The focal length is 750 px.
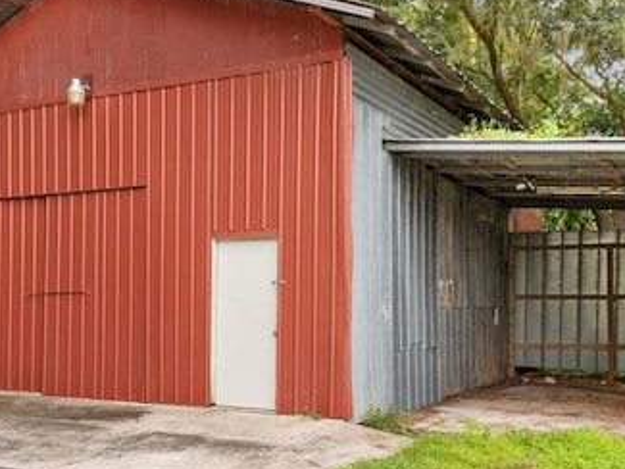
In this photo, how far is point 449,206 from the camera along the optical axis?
351 inches

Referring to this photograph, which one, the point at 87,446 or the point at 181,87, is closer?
the point at 87,446

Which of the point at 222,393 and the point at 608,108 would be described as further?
the point at 608,108

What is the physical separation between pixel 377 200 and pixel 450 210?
78.9 inches

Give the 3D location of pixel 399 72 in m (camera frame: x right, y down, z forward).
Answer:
(0.89, -1.66, 8.01)

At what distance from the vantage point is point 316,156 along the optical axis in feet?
22.8

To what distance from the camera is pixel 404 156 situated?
772 centimetres

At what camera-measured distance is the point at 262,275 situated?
7209 mm

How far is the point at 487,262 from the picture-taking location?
1018cm

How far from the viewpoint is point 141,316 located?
25.5 ft

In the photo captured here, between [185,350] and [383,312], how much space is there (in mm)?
2033

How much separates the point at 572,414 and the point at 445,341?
165 centimetres

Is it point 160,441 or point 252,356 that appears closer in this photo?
point 160,441

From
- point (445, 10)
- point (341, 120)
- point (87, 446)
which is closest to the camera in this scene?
point (87, 446)

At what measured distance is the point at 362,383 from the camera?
674 cm

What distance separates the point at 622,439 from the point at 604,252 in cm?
471

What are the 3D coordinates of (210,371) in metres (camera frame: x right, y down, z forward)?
(-1.01, 1.36, 7.34)

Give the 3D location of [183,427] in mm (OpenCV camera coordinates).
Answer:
(-1121, 1680, 6400)

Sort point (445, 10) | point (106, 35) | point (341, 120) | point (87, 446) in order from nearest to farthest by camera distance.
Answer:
point (87, 446) → point (341, 120) → point (106, 35) → point (445, 10)

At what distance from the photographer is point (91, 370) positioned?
806 centimetres

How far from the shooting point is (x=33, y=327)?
851 centimetres

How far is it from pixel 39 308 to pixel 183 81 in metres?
3.08

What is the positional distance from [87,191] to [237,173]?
1951 mm
